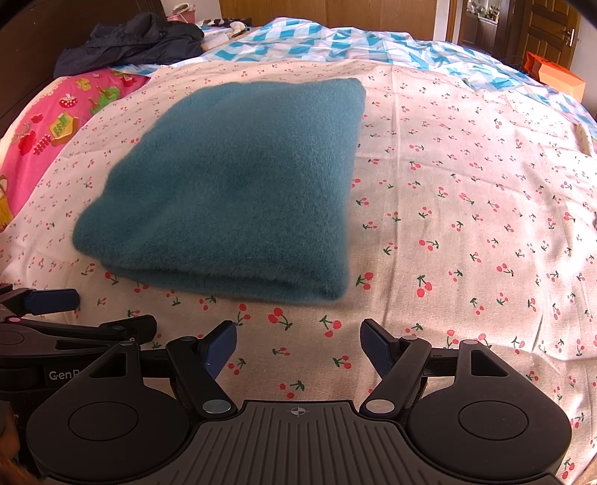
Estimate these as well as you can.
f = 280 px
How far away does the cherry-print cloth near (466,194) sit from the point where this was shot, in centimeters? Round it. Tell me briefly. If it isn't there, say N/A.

25 cm.

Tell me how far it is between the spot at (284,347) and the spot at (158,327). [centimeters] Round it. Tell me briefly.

Approximately 10 cm.

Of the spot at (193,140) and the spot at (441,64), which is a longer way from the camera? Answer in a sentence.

That's the spot at (441,64).

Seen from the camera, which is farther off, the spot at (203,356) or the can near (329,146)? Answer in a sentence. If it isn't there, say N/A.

N/A

